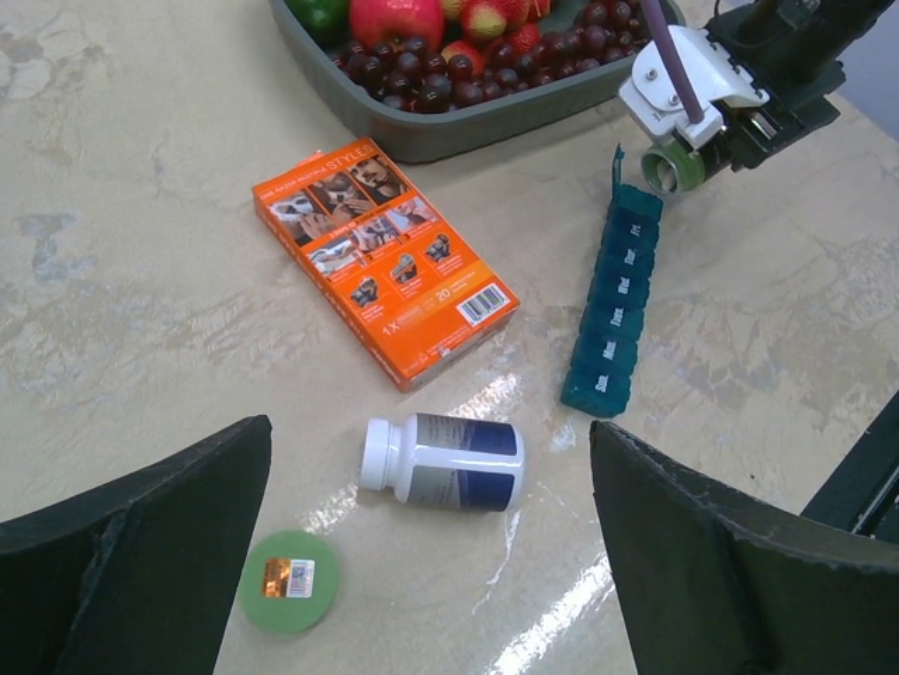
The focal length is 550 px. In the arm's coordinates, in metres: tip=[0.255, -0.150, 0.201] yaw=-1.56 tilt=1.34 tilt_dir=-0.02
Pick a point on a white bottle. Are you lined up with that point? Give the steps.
White bottle: pixel (451, 463)
Where the gripper would land if lowered vertically: (386, 541)
Error right in the image: about 0.029 m
Error up in the image: about 0.033 m
Image right, in the arm's axes = (cos(yaw), sin(yaw)) = (cos(-1.56), sin(-1.56)) = (0.011, -1.000)
Image up, in the arm's axes = (-sin(yaw), cos(yaw)) = (1.000, 0.011)
Move = error right * image right + error up * image up = 0.029 * (0.011, -1.000) + 0.033 * (1.000, 0.011) = (0.033, -0.029) m
Goal = tip + move = (0.255, -0.150) + (0.033, -0.029) = (0.288, -0.179) m
Length of the move = sqrt(0.033^2 + (-0.029)^2) = 0.044 m
Lined up (within 0.02 m)? 0.044 >= 0.02, so no
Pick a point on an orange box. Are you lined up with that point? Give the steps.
Orange box: pixel (398, 273)
Where the gripper would land if lowered vertically: (386, 541)
Error right in the image: about -0.004 m
Error up in the image: about 0.164 m
Image right, in the arm's axes = (cos(yaw), sin(yaw)) = (cos(-1.56), sin(-1.56)) = (0.011, -1.000)
Image up, in the arm's axes = (-sin(yaw), cos(yaw)) = (1.000, 0.011)
Move = error right * image right + error up * image up = -0.004 * (0.011, -1.000) + 0.164 * (1.000, 0.011) = (0.164, 0.006) m
Goal = tip + move = (0.255, -0.150) + (0.164, 0.006) = (0.419, -0.144) m
Length of the move = sqrt(0.164^2 + 0.006^2) = 0.164 m
Lined up (within 0.02 m)? 0.164 >= 0.02, so no
